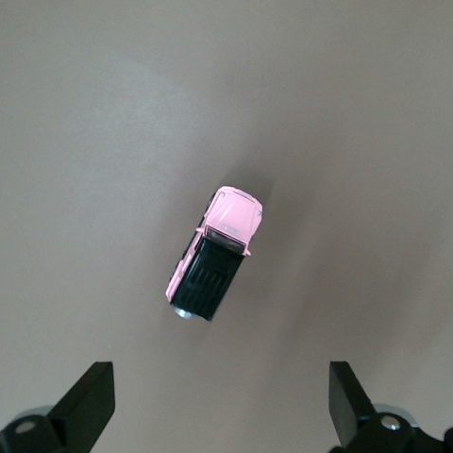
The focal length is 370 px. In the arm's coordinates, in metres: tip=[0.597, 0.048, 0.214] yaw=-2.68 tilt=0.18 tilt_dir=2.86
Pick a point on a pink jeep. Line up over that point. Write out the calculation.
Pink jeep: at (218, 247)
Going straight down, the gripper lands at: (208, 260)
Offset right in the image ≈ 0.010 m
Offset up in the image ≈ 0.011 m
Image right, in the arm's axes = (cos(yaw), sin(yaw)) = (cos(-2.68), sin(-2.68)) = (-0.895, -0.445)
Image up, in the arm's axes = (-sin(yaw), cos(yaw)) = (0.445, -0.895)
Move = offset right × image right + offset up × image up = 0.010 × (-0.895, -0.445) + 0.011 × (0.445, -0.895) = (-0.004, -0.014) m
New position = tip + move = (0.597, 0.048) + (-0.004, -0.014) = (0.593, 0.034) m
Length of the move = √((-0.004)² + (-0.014)²) = 0.015 m
Lined up before moving (within 0.02 m)? 0.015 < 0.02, so yes
